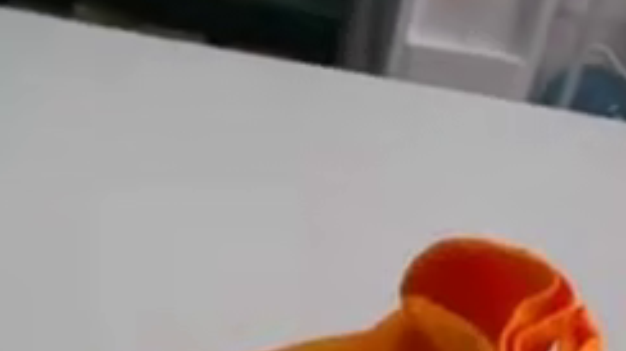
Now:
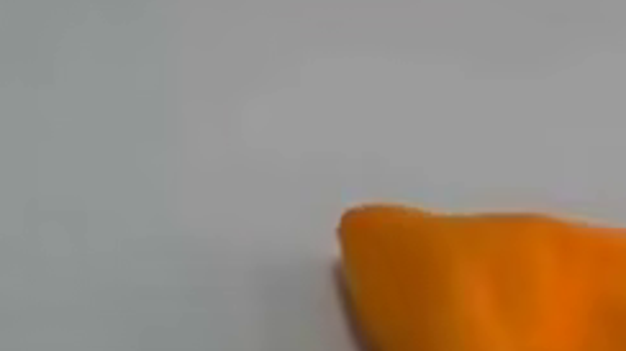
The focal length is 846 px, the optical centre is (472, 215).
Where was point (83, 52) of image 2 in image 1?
out of view
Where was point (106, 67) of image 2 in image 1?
[12, 269]
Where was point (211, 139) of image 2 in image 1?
[78, 330]
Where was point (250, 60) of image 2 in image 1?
[145, 256]
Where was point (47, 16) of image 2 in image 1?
out of view
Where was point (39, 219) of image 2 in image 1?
out of view
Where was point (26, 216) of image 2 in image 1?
out of view
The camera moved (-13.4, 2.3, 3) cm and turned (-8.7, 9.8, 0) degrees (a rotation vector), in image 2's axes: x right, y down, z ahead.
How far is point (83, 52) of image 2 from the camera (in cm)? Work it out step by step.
Same point in image 1: out of view, so can't triangulate
Estimated depth ≈ 30.5 cm
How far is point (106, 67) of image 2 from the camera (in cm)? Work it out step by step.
Same point in image 1: (12, 269)
Lens distortion: small
Without the rotation = (12, 269) rotated by (8.7, -9.8, 0) degrees = (-198, 139)
Disparity in x = -198 - 106 = -304 px
Pixels from centre = -198 - 472 = -670 px
Depth = (focal length * move right - pixels from centre * move ahead) / disparity = (846 * (-13.4) - (-670) * 3) / (-304) = (-11336.4 - (-2010)) / (-304) = -9326.4 / (-304) = 30.7 cm
